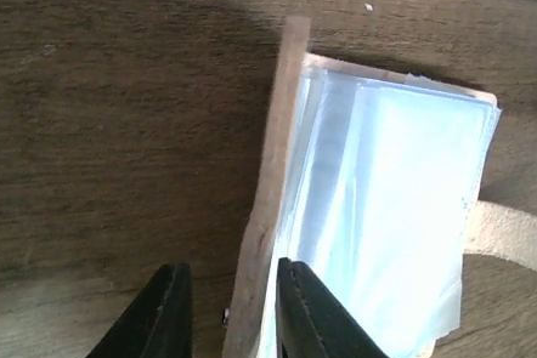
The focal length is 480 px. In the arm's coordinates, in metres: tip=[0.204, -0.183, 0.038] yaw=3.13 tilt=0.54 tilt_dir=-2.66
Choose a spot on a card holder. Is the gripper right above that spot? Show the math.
Card holder: at (385, 186)
Spot straight below the gripper: (176, 230)
Error right in the image ≈ 0.058 m
Error up in the image ≈ 0.007 m
Image right, in the arm's axes = (cos(yaw), sin(yaw)) = (cos(3.13), sin(3.13)) = (-1.000, 0.012)
Image up, in the arm's axes = (-sin(yaw), cos(yaw)) = (-0.012, -1.000)
Move = error right × image right + error up × image up = 0.058 × (-1.000, 0.012) + 0.007 × (-0.012, -1.000) = (-0.058, -0.006) m
New position = tip + move = (0.204, -0.183) + (-0.058, -0.006) = (0.146, -0.189) m
Length of the move = √((-0.058)² + (-0.006)²) = 0.058 m
Lined up (within 0.02 m)? 0.058 ≥ 0.02, so no
